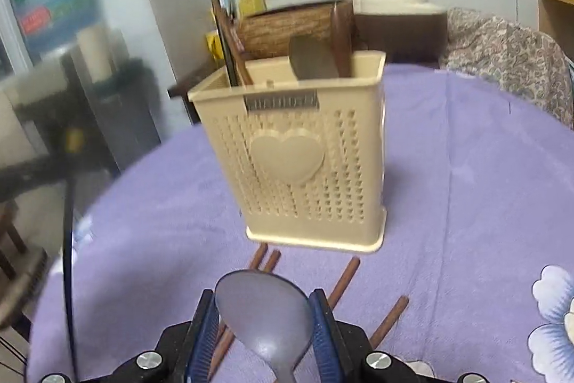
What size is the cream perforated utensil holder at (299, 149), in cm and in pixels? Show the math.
Actual span ≈ 16.5 cm
Edge pixels: (286, 57), (287, 243)
Span in the image = √((287 - 286)² + (243 - 57)²) = 186 px
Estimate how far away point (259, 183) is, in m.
0.266
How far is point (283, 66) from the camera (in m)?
0.253
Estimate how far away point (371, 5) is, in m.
0.592
